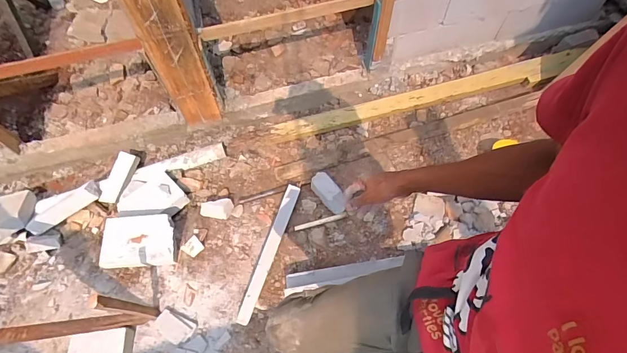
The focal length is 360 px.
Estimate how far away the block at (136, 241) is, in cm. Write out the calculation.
Edges: (101, 244), (174, 239)
Physical size ≈ 30.5 cm
Size in the image = √((174 - 101)² + (244 - 239)²) = 73 px
Distance = focal length · physical size / size in the image = 360 · 30.5 / 73 = 150.4 cm
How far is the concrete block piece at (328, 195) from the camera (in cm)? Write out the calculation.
Edges: (314, 175), (345, 211)
Physical size ≈ 21.3 cm
Size in the image = √((345 - 314)² + (211 - 175)²) = 48 px
Distance = focal length · physical size / size in the image = 360 · 21.3 / 48 = 159.8 cm
